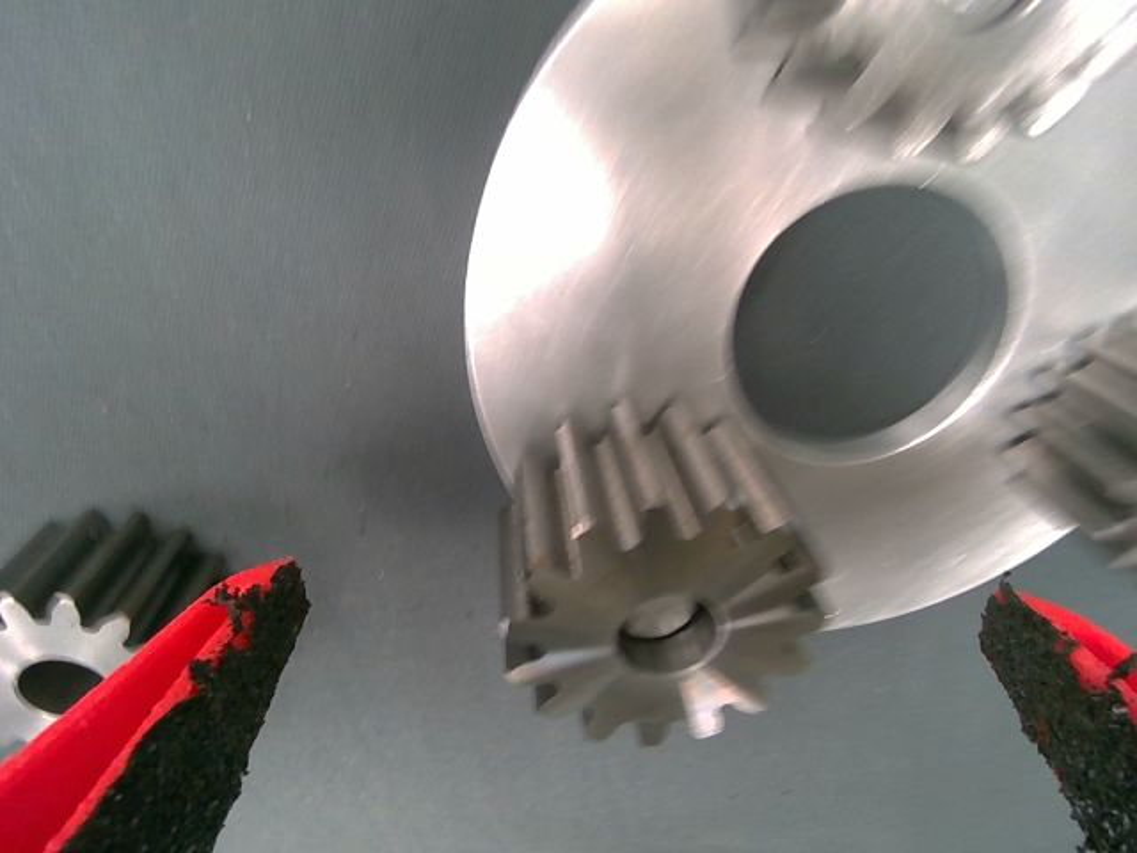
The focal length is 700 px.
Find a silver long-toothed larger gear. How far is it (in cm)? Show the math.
Location: (661, 576)
Opposite edges: (505, 578), (813, 566)
Apparent size = √((813 - 505)² + (578 - 566)²) = 308 px
Actual size ≈ 4.6 cm
Depth = focal length × actual size / apparent size = 700 × 4.6 / 308 = 10.5 cm
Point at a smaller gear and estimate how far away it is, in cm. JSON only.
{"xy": [1075, 448], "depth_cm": 11.9}
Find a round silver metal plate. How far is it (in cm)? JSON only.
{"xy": [649, 173], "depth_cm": 10.4}
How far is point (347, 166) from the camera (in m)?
0.106
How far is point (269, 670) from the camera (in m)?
0.086
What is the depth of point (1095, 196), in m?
0.112
